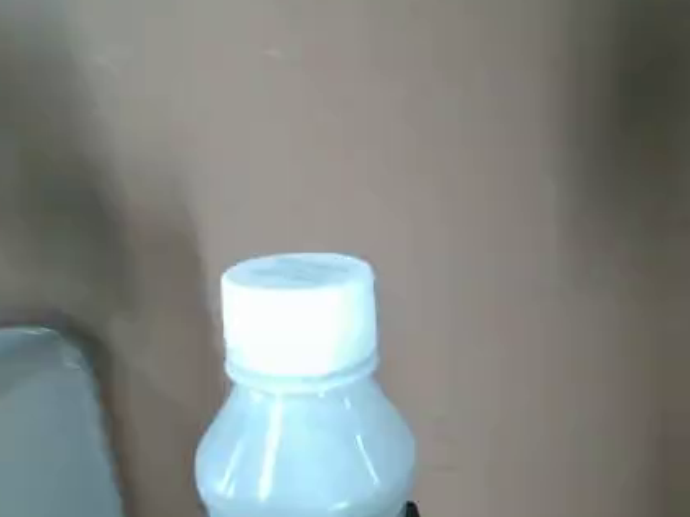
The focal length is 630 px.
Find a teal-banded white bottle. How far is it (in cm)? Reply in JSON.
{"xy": [305, 467], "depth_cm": 10.9}
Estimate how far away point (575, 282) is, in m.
0.32
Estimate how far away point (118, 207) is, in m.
0.33
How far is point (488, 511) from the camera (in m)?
0.35
